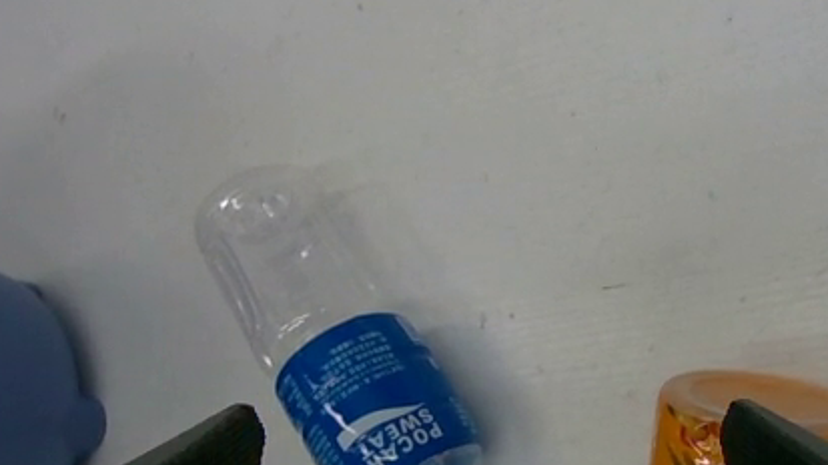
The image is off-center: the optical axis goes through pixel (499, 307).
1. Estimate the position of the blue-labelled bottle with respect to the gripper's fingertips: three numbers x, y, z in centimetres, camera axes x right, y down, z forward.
(-4.2, 2.6, 15.1)
